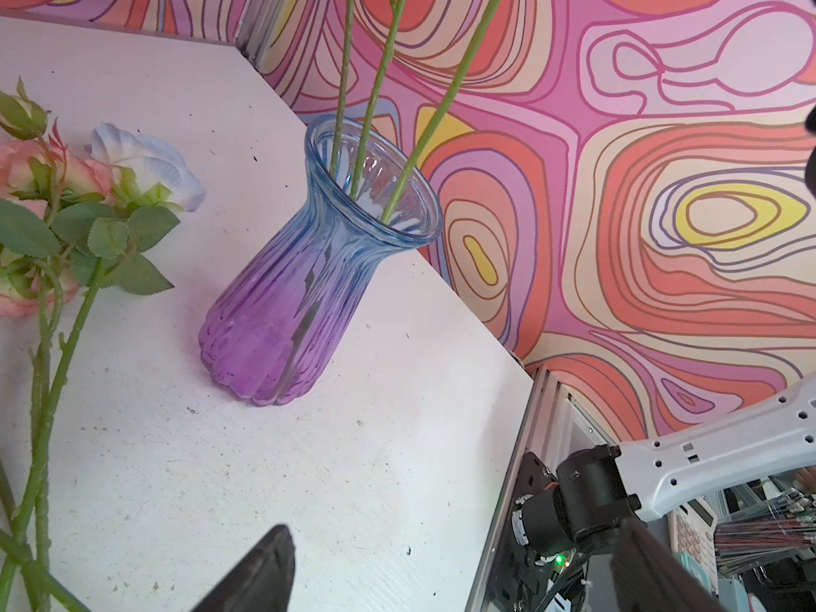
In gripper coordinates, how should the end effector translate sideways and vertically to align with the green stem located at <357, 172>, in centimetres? It's 5.8 cm left and 4.9 cm up.
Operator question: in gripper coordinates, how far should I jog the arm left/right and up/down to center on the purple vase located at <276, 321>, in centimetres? Move 12.6 cm left and 4.8 cm down.
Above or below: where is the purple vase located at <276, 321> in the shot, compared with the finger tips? In the shot, the purple vase located at <276, 321> is above the finger tips.
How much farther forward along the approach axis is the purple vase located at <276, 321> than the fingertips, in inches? Close to 8.2 in.
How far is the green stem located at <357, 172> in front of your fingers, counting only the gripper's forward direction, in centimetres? Close to 21.7 cm.
